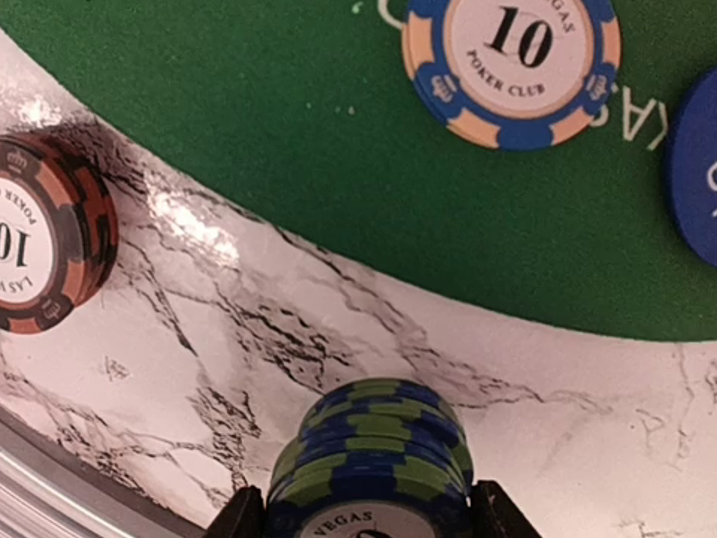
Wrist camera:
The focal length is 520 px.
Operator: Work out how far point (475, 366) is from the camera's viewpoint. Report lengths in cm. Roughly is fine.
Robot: 11
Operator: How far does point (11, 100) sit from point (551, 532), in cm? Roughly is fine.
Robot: 18
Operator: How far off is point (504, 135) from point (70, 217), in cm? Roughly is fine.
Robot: 8
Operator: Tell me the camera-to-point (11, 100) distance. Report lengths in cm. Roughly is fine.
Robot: 9
